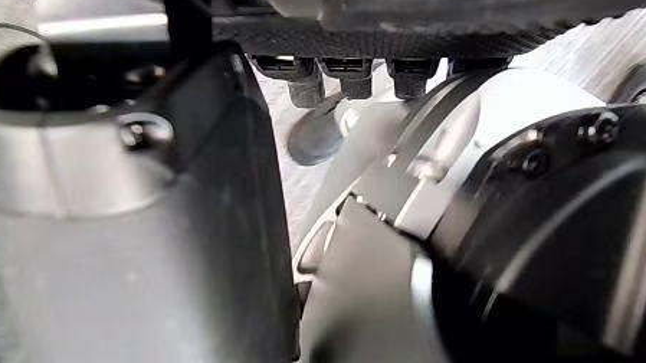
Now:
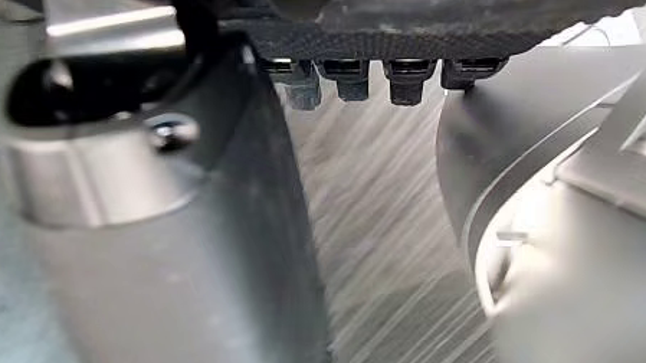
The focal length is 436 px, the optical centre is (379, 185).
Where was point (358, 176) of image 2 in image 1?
hidden
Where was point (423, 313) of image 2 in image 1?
out of view
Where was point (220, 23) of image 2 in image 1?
on the gripper
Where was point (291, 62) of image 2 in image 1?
on the gripper
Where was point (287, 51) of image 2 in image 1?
on the gripper
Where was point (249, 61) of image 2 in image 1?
on the gripper
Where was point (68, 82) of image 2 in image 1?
on the gripper
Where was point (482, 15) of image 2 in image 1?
on the gripper
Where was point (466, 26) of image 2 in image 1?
on the gripper
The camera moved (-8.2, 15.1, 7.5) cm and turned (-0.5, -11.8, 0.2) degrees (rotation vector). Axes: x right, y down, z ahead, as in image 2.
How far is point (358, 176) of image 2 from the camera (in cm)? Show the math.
Match in image 1: hidden, so can't triangulate
Depth by eye ≈ 68.3 cm
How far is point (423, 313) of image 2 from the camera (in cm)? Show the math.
Match in image 1: out of view, so can't triangulate
Depth by eye ≈ 75.9 cm
